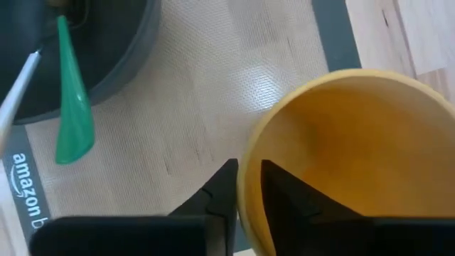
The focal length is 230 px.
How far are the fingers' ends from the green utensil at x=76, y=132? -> Estimated at 8 centimeters.
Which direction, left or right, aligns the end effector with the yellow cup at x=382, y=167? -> Right for the yellow cup at x=382, y=167.
